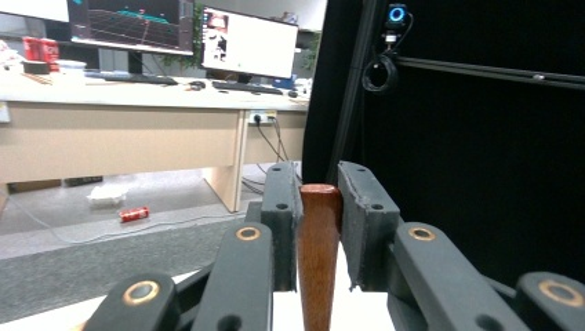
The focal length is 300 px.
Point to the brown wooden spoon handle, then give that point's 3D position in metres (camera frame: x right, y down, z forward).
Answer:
(318, 254), at (0.010, 0.033, 0.110)

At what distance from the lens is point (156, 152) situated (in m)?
1.528

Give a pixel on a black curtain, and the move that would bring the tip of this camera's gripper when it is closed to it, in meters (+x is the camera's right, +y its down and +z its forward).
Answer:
(483,151), offset (0.738, -0.066, 1.043)

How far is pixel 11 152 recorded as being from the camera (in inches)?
47.67

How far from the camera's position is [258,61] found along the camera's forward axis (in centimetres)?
197.7

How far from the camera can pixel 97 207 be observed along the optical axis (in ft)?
5.747

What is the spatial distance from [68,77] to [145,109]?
0.362 meters

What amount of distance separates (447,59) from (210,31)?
132.8 centimetres

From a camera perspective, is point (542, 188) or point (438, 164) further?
point (438, 164)

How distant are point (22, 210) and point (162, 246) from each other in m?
0.825

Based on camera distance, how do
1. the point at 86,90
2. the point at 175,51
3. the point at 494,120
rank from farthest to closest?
the point at 175,51 > the point at 86,90 > the point at 494,120

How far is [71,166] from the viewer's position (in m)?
1.348

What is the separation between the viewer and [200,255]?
1.501m

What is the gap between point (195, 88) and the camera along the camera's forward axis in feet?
5.323

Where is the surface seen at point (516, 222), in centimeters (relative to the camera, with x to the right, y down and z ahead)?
(83.1, 20.9, 109.4)

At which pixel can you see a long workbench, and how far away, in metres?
(124,130), 1.401 metres

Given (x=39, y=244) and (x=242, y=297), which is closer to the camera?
(x=242, y=297)

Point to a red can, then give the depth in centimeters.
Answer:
(133, 214), 166.9 centimeters

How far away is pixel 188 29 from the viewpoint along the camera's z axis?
1.761m

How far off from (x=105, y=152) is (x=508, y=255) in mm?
1768

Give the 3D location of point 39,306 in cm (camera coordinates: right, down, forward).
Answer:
(-93.4, 52.2, 109.9)
